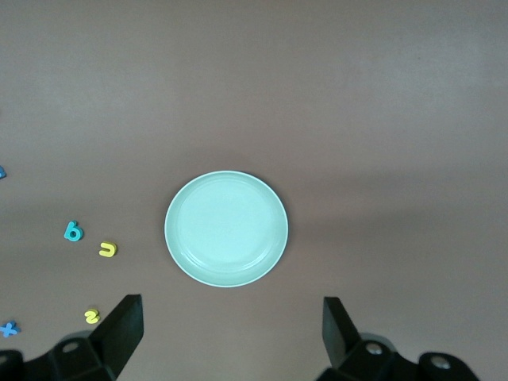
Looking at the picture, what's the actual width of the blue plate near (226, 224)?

19.9 centimeters, roughly.

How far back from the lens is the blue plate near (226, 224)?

It's about 51.6 centimeters away.

